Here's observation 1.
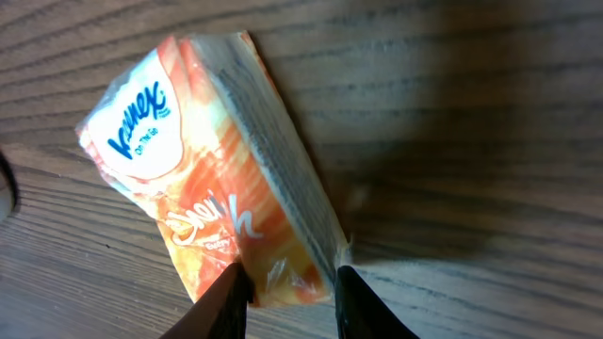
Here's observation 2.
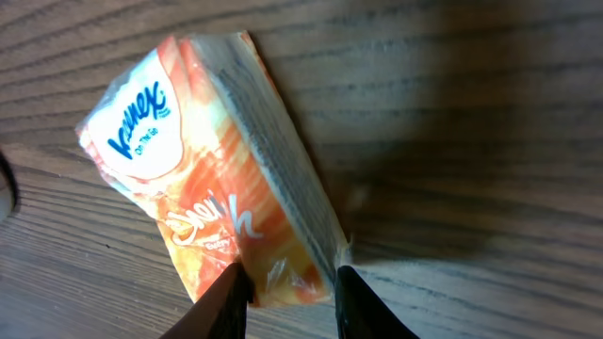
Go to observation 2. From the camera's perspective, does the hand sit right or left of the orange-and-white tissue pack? right
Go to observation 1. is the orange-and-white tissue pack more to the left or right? left
